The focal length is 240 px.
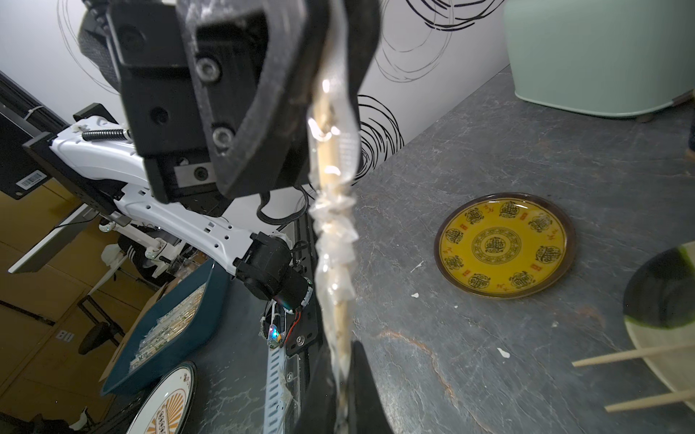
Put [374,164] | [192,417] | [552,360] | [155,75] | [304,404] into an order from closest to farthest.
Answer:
1. [304,404]
2. [155,75]
3. [552,360]
4. [192,417]
5. [374,164]

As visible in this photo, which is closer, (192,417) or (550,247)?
(550,247)

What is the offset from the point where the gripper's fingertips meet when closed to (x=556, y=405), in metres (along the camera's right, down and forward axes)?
(0.181, 0.098, 0.109)

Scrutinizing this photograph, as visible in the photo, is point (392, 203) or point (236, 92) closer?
point (236, 92)

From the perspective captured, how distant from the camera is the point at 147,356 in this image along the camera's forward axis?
0.647m

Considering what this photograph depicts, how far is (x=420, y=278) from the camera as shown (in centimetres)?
35.5

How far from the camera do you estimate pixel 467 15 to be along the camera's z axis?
1.881 ft

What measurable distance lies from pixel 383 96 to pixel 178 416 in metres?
0.778

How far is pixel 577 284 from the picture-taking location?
245 mm

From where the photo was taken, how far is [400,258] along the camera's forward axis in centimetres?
40.1

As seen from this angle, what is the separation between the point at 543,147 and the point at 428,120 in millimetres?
337

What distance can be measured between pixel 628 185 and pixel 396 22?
51.5cm

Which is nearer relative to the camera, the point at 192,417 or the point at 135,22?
the point at 135,22

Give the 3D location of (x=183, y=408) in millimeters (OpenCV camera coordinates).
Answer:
(-287, 329, 443)

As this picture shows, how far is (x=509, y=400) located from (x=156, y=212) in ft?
1.524

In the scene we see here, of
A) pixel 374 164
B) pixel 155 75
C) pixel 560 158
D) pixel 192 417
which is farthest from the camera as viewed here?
pixel 374 164

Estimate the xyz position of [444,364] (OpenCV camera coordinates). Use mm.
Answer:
(116, 155, 270)

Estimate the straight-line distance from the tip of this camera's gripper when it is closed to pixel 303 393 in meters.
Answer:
0.318

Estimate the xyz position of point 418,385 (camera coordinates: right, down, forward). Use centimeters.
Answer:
(8.8, 17.8, 27.3)

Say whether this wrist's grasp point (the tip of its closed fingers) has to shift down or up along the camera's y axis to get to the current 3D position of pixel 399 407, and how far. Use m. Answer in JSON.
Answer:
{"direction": "down", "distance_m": 0.149}

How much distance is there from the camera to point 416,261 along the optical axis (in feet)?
1.239

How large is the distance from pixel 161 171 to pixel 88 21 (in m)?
0.110

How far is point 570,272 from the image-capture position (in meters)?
0.255

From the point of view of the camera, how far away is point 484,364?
25.0 centimetres

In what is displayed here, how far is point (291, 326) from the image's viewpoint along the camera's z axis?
42.5 cm

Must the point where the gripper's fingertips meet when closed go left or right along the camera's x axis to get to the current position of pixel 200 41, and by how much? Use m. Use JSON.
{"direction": "left", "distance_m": 0.044}

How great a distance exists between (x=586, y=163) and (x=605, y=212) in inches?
3.17
